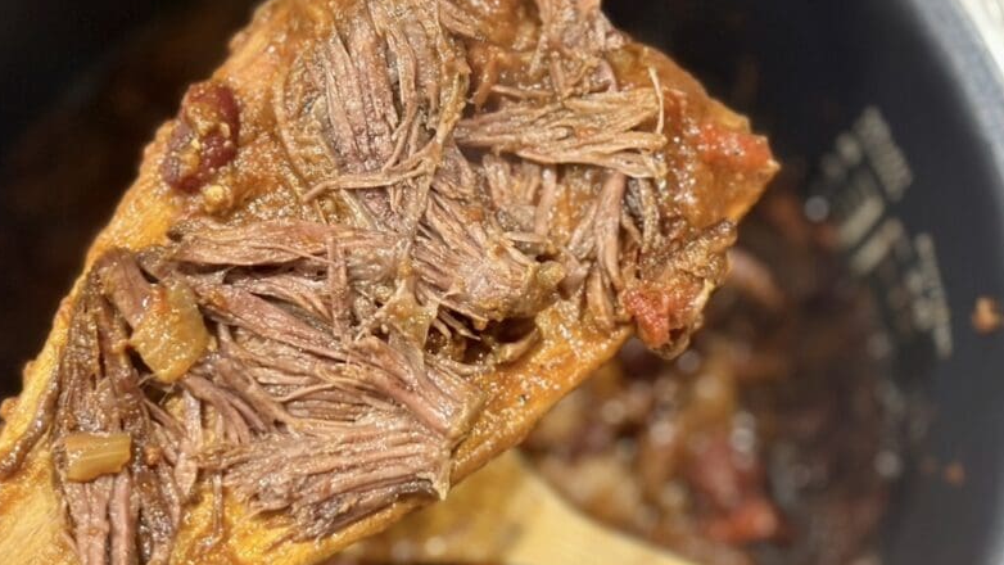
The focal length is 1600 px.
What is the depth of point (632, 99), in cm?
22.9
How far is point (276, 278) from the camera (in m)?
0.226
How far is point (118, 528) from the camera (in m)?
0.219
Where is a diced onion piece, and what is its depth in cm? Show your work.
Location: (171, 331)
Edge pixels: (166, 382), (175, 280)
Span in pixels = √((175 − 166)² + (382 − 280)²) = 102 px
True span ≈ 1.4 cm
Distance = focal length × true span / span in pixels = 1600 × 1.4 / 102 = 22.0 cm
